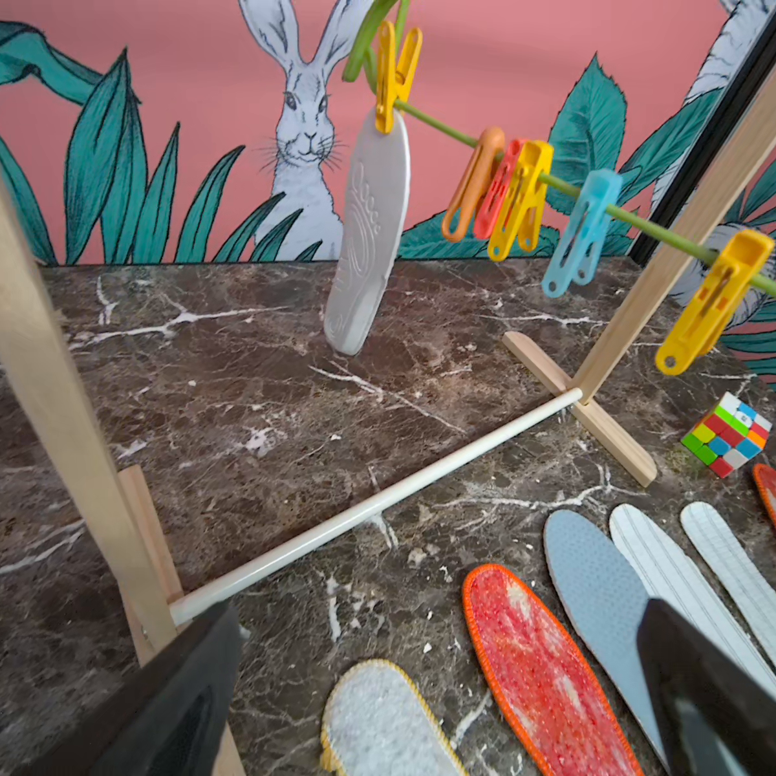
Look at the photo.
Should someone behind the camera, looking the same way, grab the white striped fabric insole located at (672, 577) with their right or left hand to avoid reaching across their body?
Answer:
Right
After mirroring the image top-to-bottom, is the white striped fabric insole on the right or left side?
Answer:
Right
